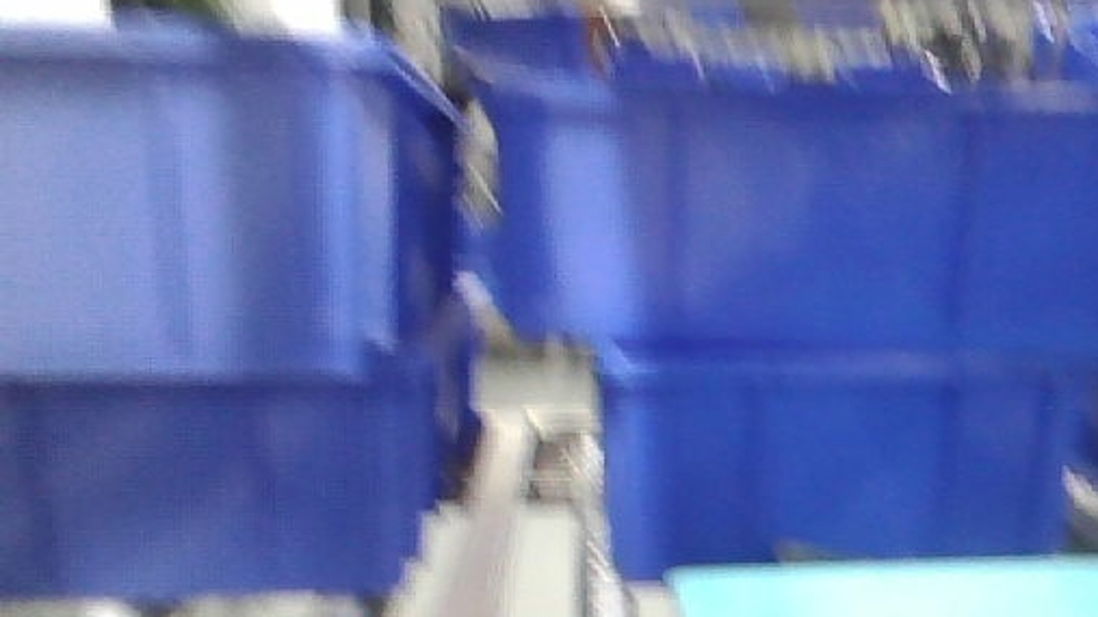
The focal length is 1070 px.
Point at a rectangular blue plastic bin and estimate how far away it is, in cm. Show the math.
Location: (743, 460)
Edges: (607, 467), (1062, 467)
Span in pixels = 1062 - 607 = 455 px
Real span ≈ 31.1 cm
Depth = focal length * real span / span in pixels = 1070 * 31.1 / 455 = 73.1 cm
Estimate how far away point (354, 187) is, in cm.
56.6
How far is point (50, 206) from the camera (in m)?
0.537
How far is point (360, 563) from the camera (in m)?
0.719
